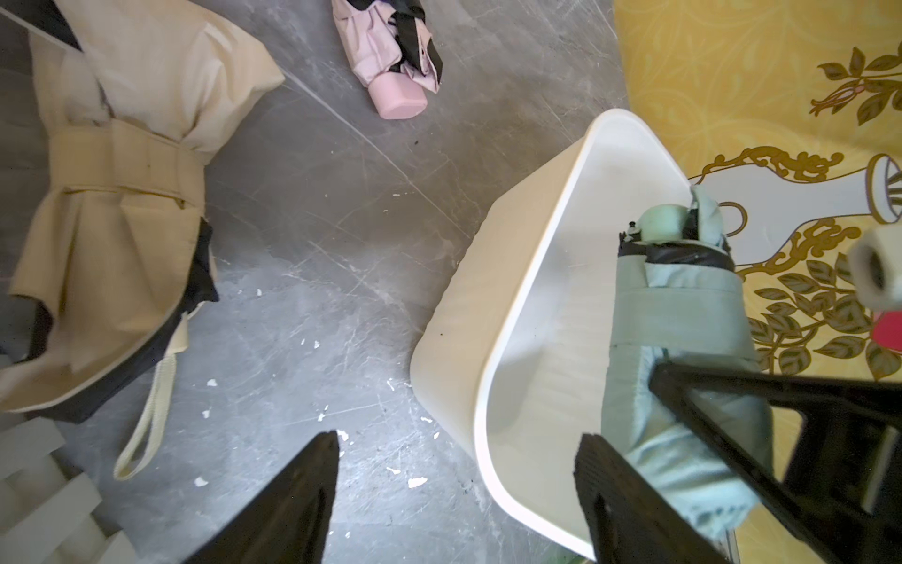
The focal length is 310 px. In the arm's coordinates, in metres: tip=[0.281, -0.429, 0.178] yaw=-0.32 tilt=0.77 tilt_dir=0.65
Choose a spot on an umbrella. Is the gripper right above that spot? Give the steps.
Umbrella: pixel (386, 38)
Spot straight below the gripper: (347, 371)
Error right in the image ≈ 0.009 m
Error up in the image ≈ 0.235 m
Image right, in the arm's axes = (cos(yaw), sin(yaw)) = (cos(-0.32), sin(-0.32)) = (0.949, -0.315)
Image up, in the arm's axes = (-sin(yaw), cos(yaw)) = (0.315, 0.949)
Move = error right * image right + error up * image up = 0.009 * (0.949, -0.315) + 0.235 * (0.315, 0.949) = (0.083, 0.220) m
Target = tip + move = (0.281, -0.429) + (0.083, 0.220) = (0.364, -0.209) m
Distance to move = sqrt(0.083^2 + 0.220^2) = 0.235 m
Lined up (within 0.02 m)? 0.235 >= 0.02, so no
